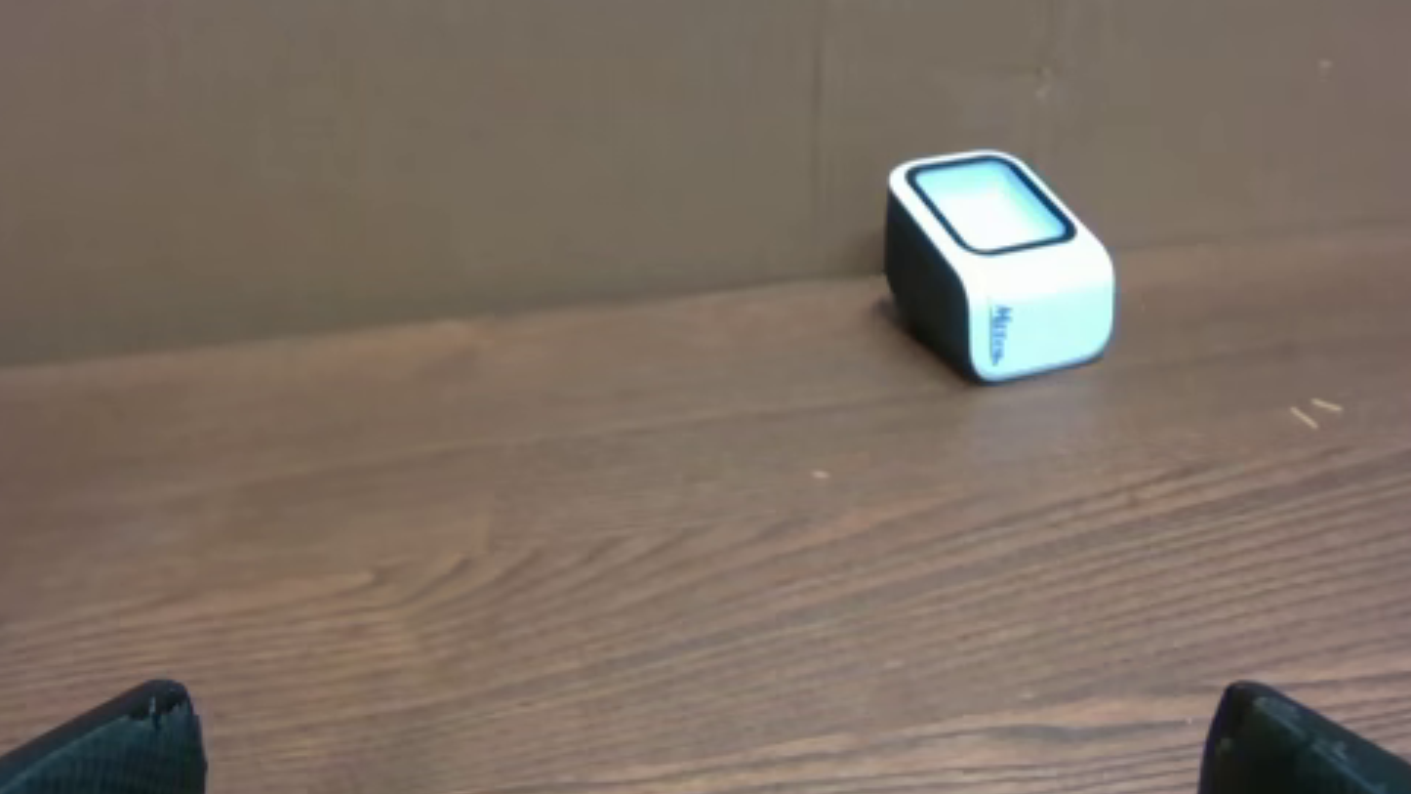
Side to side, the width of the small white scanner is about 112 millimetres.
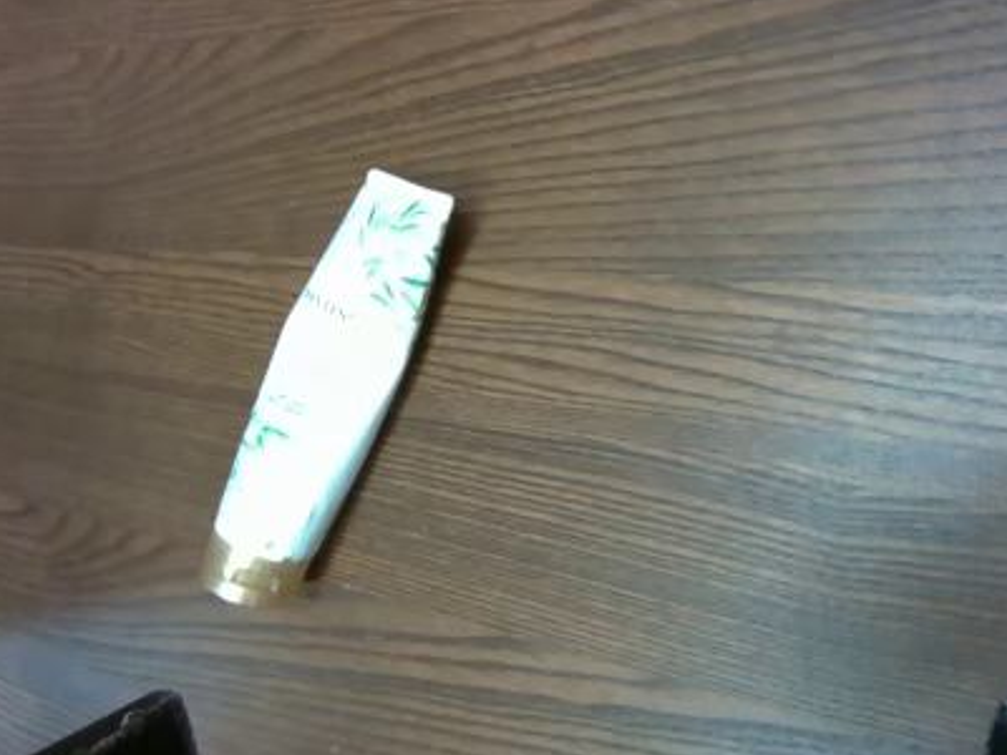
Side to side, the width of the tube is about 60 millimetres.
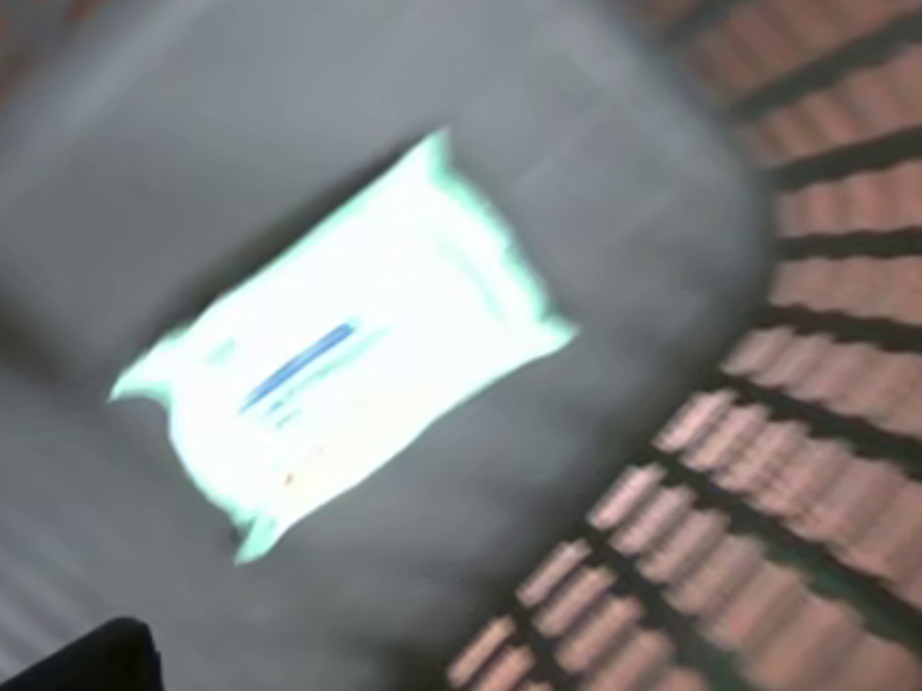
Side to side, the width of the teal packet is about 78 millimetres.
